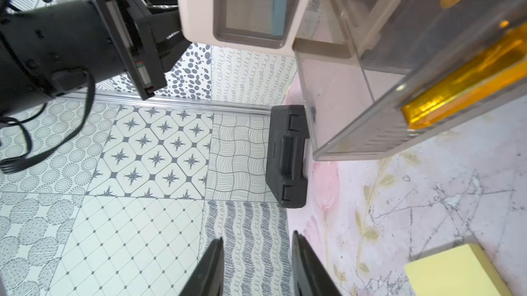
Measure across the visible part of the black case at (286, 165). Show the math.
Actual size ≈ 22.3 cm
Endpoints: (285, 207), (289, 105)
Apparent size = √((289 - 285)² + (207 - 105)²) = 102 px
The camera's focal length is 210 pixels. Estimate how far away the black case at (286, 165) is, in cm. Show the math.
Distance = focal length · actual size / apparent size = 210 · 22.3 / 102 = 45.9 cm
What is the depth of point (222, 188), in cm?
66.4
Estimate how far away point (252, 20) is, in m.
0.172
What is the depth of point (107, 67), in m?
0.162
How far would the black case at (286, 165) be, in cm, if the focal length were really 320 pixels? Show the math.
Distance = focal length · actual size / apparent size = 320 · 22.3 / 102 = 70.0 cm
